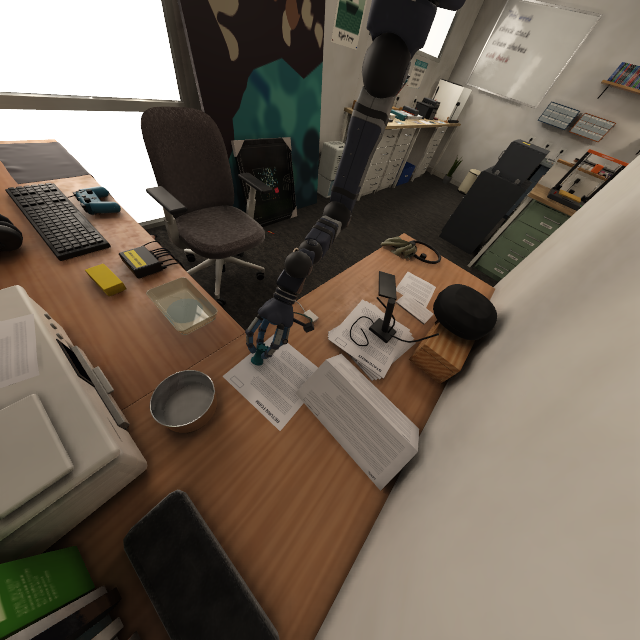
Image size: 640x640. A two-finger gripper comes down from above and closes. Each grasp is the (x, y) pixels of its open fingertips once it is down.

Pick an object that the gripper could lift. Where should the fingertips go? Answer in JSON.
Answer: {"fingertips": [[189, 414], [206, 432]]}

